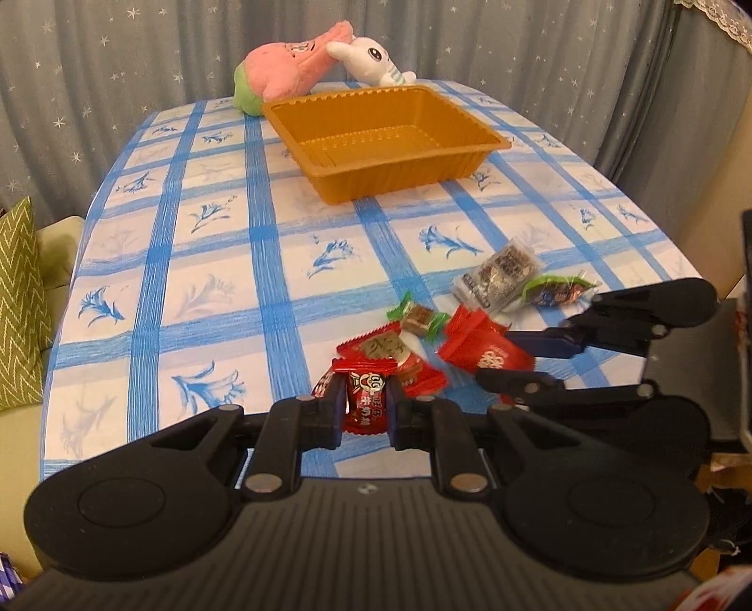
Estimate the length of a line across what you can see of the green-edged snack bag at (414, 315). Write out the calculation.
Physical size: about 3.8 cm
Endpoints: (398, 305), (440, 330)
Size in pixels = sqrt((440 - 398)^2 + (330 - 305)^2) = 49 px
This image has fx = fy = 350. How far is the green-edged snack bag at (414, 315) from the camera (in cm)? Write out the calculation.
Distance from the camera = focal length * physical size / size in pixels = 350 * 3.8 / 49 = 27.1 cm
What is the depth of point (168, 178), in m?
0.41
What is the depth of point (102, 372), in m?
0.23
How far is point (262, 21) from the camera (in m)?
0.63
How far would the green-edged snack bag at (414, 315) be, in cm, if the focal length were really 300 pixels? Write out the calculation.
Distance from the camera = focal length * physical size / size in pixels = 300 * 3.8 / 49 = 23.3 cm
